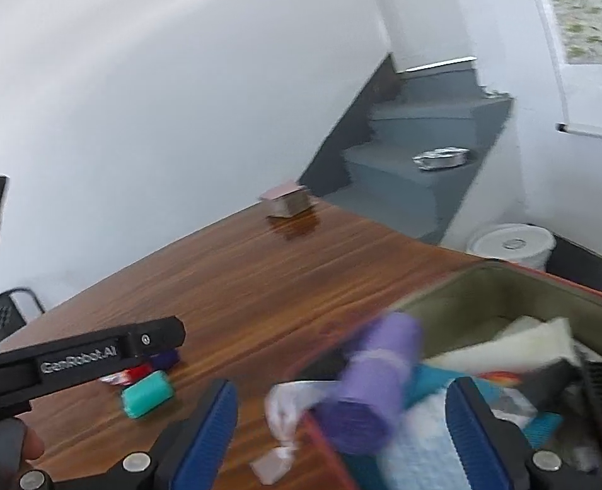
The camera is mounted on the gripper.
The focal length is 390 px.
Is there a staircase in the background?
Yes, there is.

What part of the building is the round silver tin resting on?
Stairs

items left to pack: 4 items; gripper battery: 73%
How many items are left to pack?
There are 4 items left to pack.

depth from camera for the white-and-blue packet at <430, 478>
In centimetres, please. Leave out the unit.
12

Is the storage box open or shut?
The storage box is open.

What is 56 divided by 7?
It is 8.

